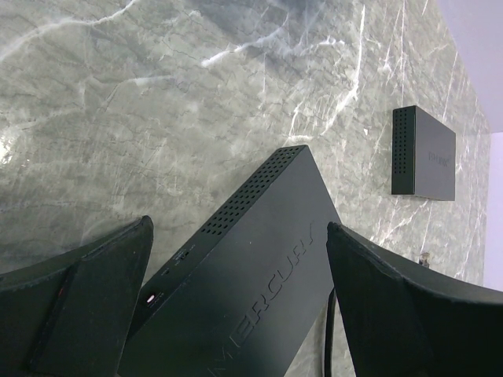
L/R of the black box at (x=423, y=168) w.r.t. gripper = right
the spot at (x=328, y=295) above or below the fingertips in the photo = below
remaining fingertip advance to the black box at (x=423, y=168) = 16.2 cm
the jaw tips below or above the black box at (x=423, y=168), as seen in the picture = below
